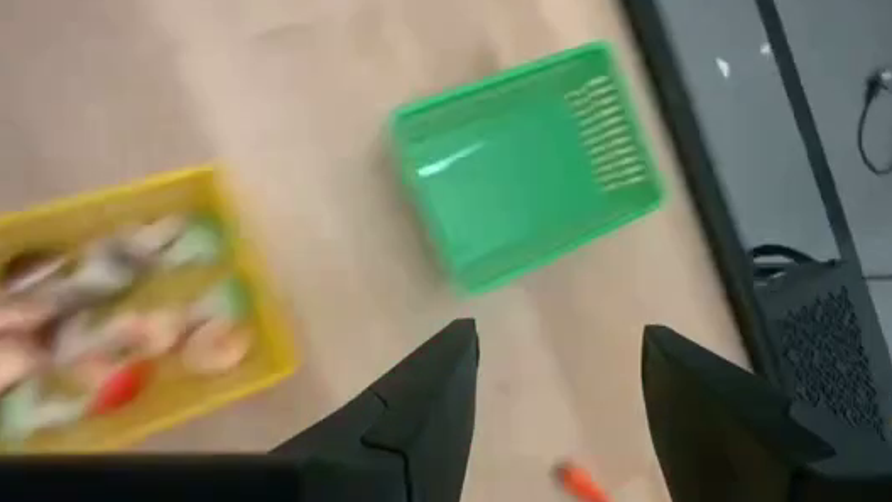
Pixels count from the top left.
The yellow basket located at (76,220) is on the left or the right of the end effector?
left

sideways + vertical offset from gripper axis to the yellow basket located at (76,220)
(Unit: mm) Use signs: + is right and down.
(-217, 21)

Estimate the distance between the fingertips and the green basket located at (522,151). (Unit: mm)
284

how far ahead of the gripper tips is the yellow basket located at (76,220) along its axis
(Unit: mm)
148

